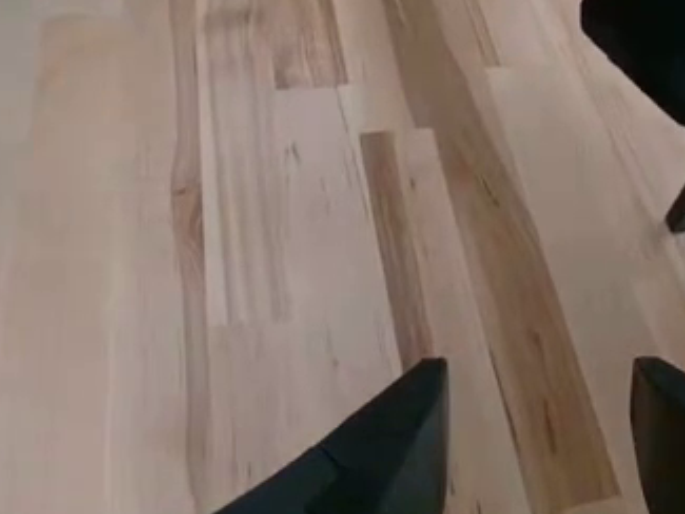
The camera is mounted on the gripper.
Operator: Is pixel column 55, row 496 nearer the camera than pixel column 397, row 60, or is it the reverse?
Robot: pixel column 55, row 496
Operator: Which is closer to the camera if you compare pixel column 41, row 310 and pixel column 28, row 106?
Robot: pixel column 41, row 310
Operator: Please verify whether the lens is less than 60 centimeters from pixel column 173, row 85.
Robot: yes
Operator: What's the length of the vector from pixel column 28, row 106 to pixel column 173, row 85, in cm? Number only.
Robot: 7.6
Operator: Where along the depth axis is pixel column 171, row 399, counting from the camera, in cm? Number only.
Robot: 32.4
Operator: Let me check the distance from pixel column 55, row 496 to pixel column 41, row 310. Measure in cm. Number only.
Robot: 8.8
Operator: Where along the depth axis is pixel column 431, row 30, counting from the camera, in cm? Number only.
Robot: 45.2
